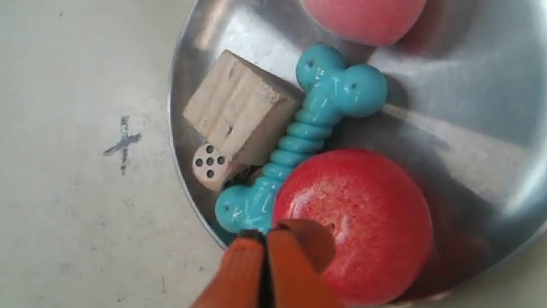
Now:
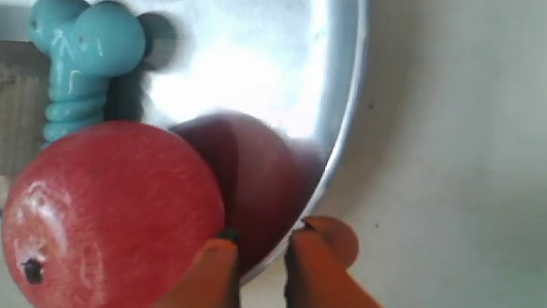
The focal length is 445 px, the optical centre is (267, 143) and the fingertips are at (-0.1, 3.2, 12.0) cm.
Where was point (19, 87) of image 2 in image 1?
[286, 104]
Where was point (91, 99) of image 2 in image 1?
[326, 128]
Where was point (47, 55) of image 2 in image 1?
[305, 88]
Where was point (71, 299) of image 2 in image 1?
[348, 269]
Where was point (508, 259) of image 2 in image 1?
out of view
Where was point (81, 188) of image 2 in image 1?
[375, 192]
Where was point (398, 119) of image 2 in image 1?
out of view
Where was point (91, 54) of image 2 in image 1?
[349, 97]
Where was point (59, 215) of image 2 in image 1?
[358, 205]
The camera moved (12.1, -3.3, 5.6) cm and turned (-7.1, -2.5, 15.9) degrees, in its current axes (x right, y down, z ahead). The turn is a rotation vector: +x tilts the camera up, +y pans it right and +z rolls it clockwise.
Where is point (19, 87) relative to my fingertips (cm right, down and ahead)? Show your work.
Same point in image 1: (286, 104)
Lens distortion: small
Without the rotation = (286, 104) rotated by (7.1, 2.5, -15.9) degrees = (286, 42)
Parallax in x = 286 - 19 = 267 px
Pixels from centre = 286 - 267 = 19 px
Depth = (focal length * move right - pixels from centre * move ahead) / parallax = (445 * 12.1 - 19 * 5.6) / 267 = (5384.5 - 106.4) / 267 = 5278.1 / 267 = 19.8 cm
Right of the camera = (x - centre x) * depth / focal length = (19 - 267) * 19.8 / 445 = -11.0 cm
Down from the camera = (y - centre y) * depth / focal length = (87 - 143) * 19.8 / 445 = -2.5 cm
Offset = (right, down, depth) - fingertips = (-11.0, -2.5, 19.8) - (-0.1, 3.2, 12.0) = (-10.9, -5.7, 7.8) cm
Between the fingers? no
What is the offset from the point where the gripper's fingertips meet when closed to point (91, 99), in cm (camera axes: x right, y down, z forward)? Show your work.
Same point in image 1: (326, 128)
Lens distortion: small
Without the rotation = (326, 128) rotated by (7.1, 2.5, -15.9) degrees = (332, 54)
Parallax in x = 332 - 91 = 241 px
Pixels from centre = 332 - 267 = 65 px
Depth = (focal length * move right - pixels from centre * move ahead) / parallax = (445 * 12.1 - 65 * 5.6) / 241 = (5384.5 - 364) / 241 = 5020.5 / 241 = 20.8 cm
Right of the camera = (x - centre x) * depth / focal length = (91 - 267) * 20.8 / 445 = -8.2 cm
Down from the camera = (y - centre y) * depth / focal length = (99 - 143) * 20.8 / 445 = -2.1 cm
Offset = (right, down, depth) - fingertips = (-8.2, -2.1, 20.8) - (-0.1, 3.2, 12.0) = (-8.1, -5.3, 8.8) cm
Between the fingers? no
